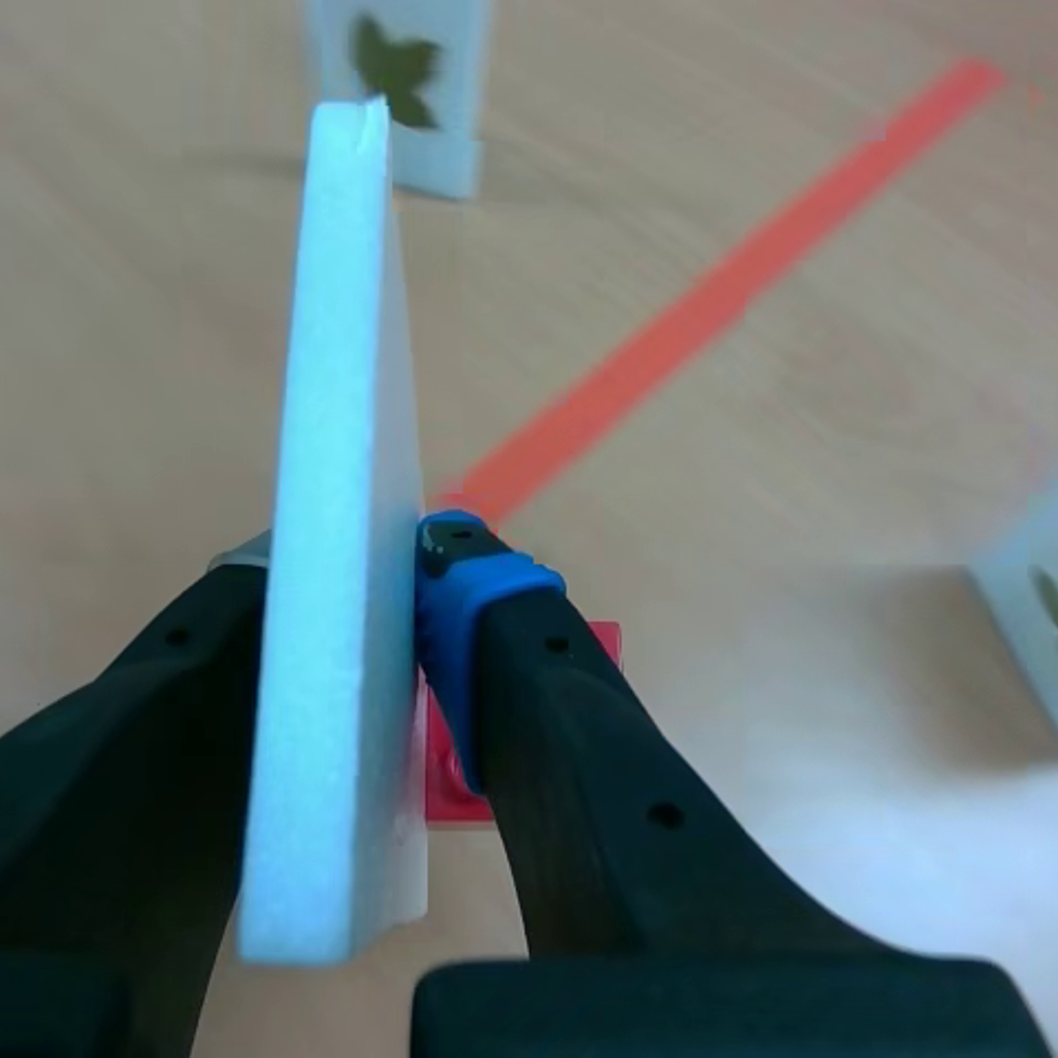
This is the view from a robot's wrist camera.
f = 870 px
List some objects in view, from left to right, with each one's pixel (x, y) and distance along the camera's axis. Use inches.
- white card with leaf: [426, 58]; 11.6 in
- red tape strip: [622, 382]; 11.6 in

